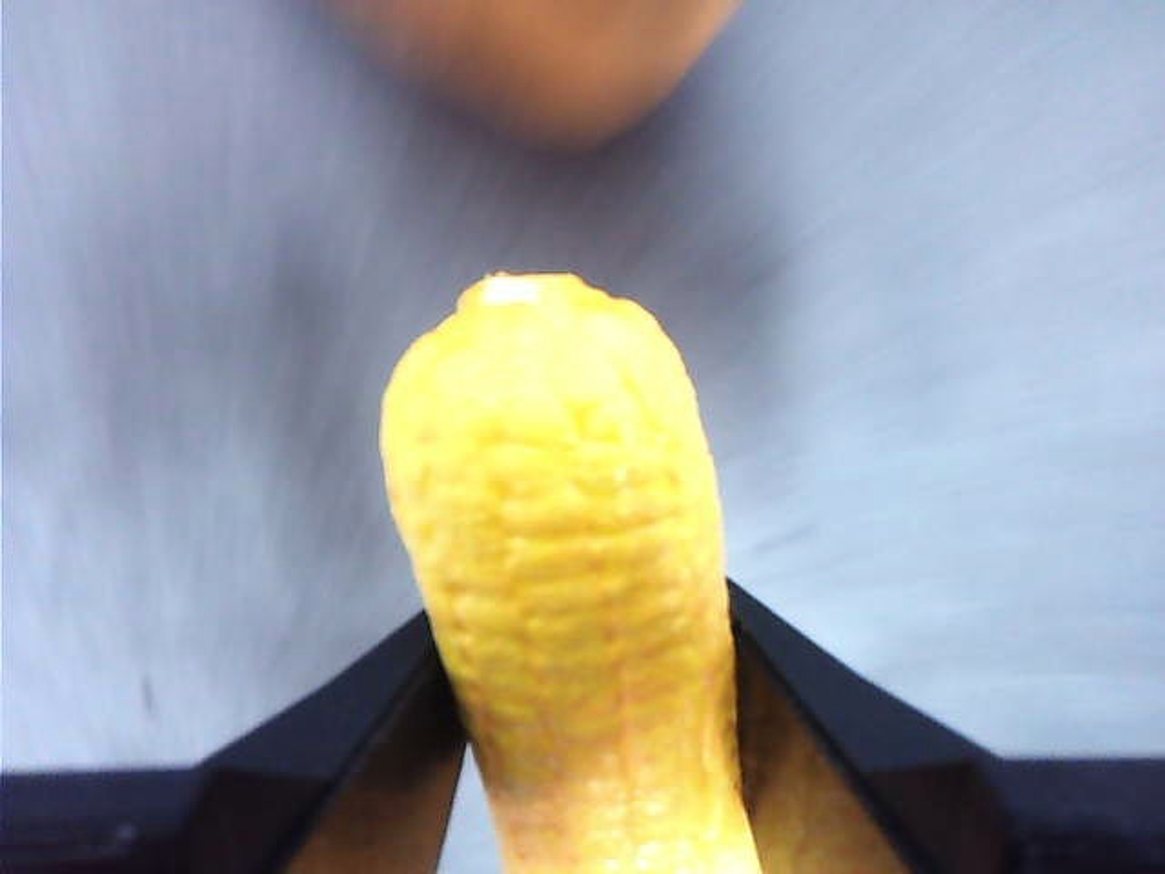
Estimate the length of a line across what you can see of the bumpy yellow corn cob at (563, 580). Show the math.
True span ≈ 3.9 cm
Edges: (422, 597), (722, 562)
Apparent span = √((722 - 422)² + (597 - 562)²) = 302 px
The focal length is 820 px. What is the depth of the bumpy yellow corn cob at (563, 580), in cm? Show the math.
Depth = focal length × true span / apparent span = 820 × 3.9 / 302 = 10.6 cm
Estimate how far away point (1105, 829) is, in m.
0.062
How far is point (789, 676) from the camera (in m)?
0.106
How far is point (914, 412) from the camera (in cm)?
20.4
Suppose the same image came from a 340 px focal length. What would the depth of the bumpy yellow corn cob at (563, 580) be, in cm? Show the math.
Depth = focal length × true span / apparent span = 340 × 3.9 / 302 = 4.4 cm
